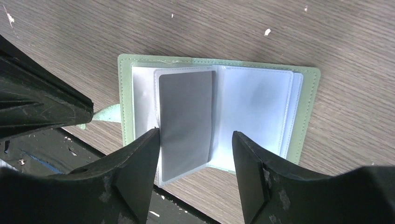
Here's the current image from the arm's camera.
1. Is the card holder located at 309,112 within a radius of 5 centimeters around the gripper fingertips? Return JSON.
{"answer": false}
2. Is the grey rectangle located at 185,121 within a radius of 3.7 centimeters around the gripper fingertips? Return JSON.
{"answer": true}
